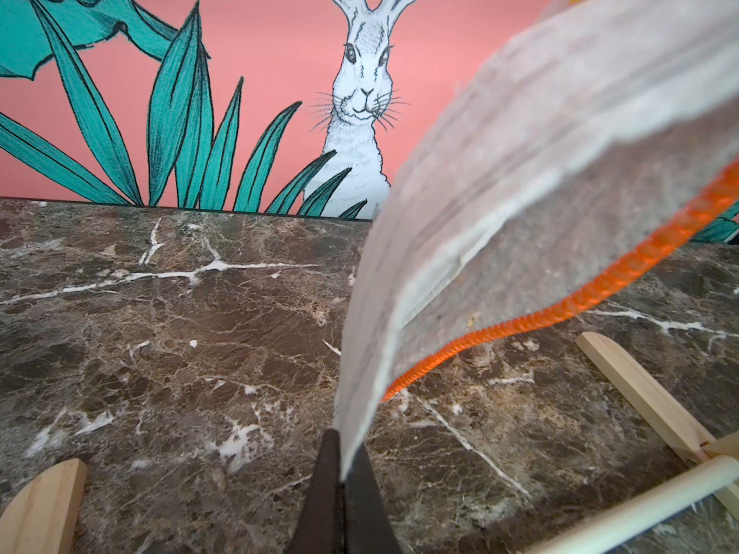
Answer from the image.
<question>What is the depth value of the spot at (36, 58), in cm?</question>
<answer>~25.9 cm.</answer>
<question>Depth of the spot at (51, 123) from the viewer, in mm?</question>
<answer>~292 mm.</answer>
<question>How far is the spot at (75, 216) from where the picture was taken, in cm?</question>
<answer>~30.3 cm.</answer>
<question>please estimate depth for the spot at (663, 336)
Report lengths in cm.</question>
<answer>~35.2 cm.</answer>
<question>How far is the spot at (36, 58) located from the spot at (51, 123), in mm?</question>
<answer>~57 mm.</answer>
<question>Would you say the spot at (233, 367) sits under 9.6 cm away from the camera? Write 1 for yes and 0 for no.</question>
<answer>0</answer>
